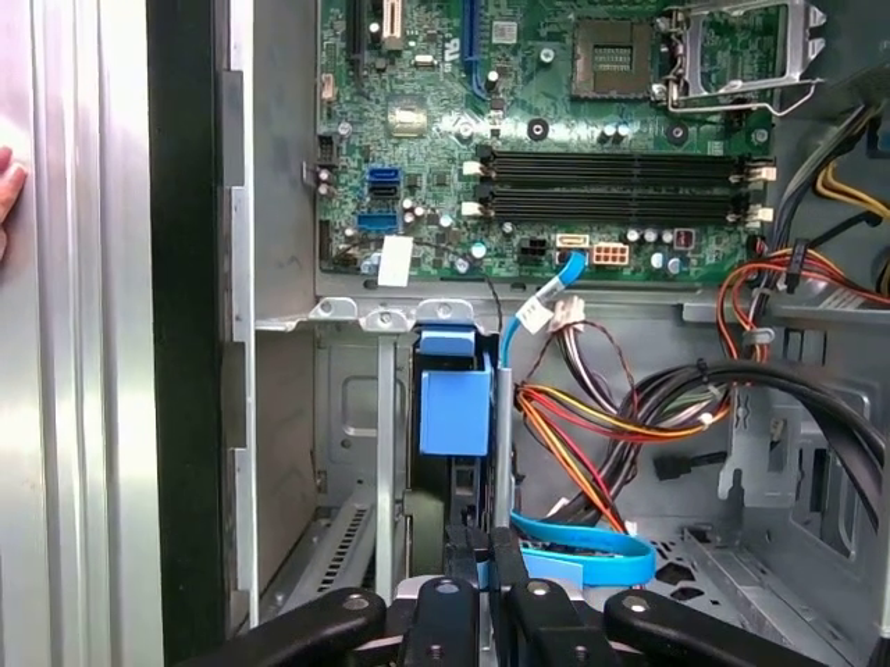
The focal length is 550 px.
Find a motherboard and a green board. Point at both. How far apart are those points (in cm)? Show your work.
Motherboard: pixel (505, 132), depth: about 29.6 cm
Green board: pixel (412, 117), depth: about 29.7 cm
Gap in the image plane: about 5.1 cm
Depth gap = 29.7 - 29.6 = 0.1 cm
Total distance = sqrt(gap in the image plane^2 + depth gap^2) = sqrt(5.1^2 + 0.1^2) = 5.1 cm
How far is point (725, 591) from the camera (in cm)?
25.9
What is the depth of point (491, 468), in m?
0.18
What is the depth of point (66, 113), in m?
0.32
